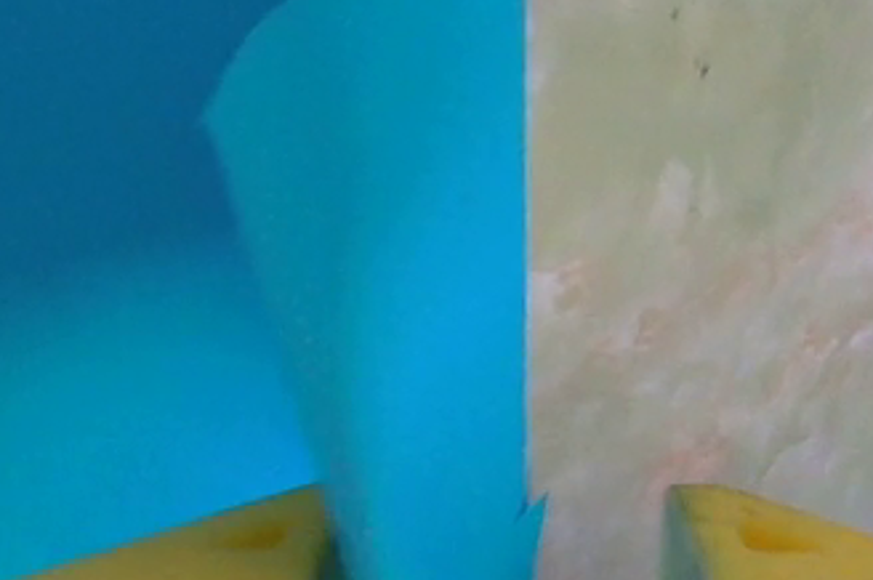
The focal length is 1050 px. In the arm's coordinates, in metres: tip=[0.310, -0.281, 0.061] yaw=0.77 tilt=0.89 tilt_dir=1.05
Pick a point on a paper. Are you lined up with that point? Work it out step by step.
Paper: at (11, 301)
Where the gripper would land, going straight down: (224, 322)
Gap right in the image ≈ -0.023 m
Gap up in the image ≈ 0.010 m
Image right, in the arm's axes = (cos(yaw), sin(yaw)) = (cos(0.77), sin(0.77)) = (0.718, 0.696)
Image up, in the arm's axes = (-sin(yaw), cos(yaw)) = (-0.696, 0.718)
Move = gap right × image right + gap up × image up = -0.023 × (0.718, 0.696) + 0.010 × (-0.696, 0.718) = (-0.023, -0.009) m
Goal = tip + move = (0.310, -0.281) + (-0.023, -0.009) = (0.287, -0.290) m
Distance to move = √((-0.023)² + (-0.009)²) = 0.025 m
Lined up (within 0.02 m)? 0.025 ≥ 0.02, so no
